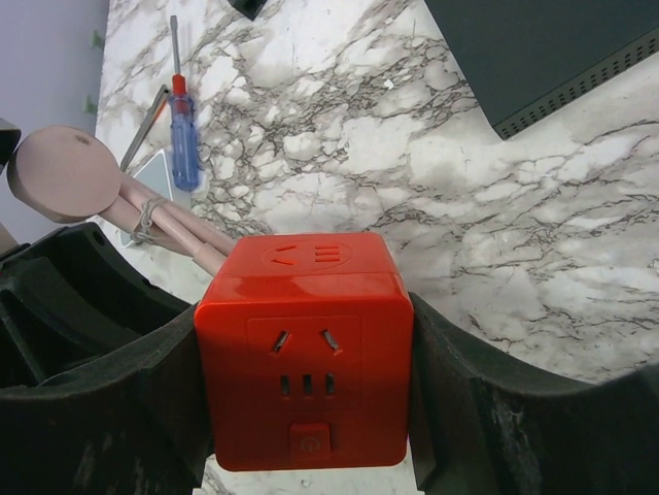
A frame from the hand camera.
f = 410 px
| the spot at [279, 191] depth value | 13 in |
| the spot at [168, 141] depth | 17 in |
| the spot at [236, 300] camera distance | 4 in |
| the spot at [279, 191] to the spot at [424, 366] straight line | 10 in |
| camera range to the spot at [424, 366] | 4 in |
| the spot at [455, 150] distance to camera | 10 in |
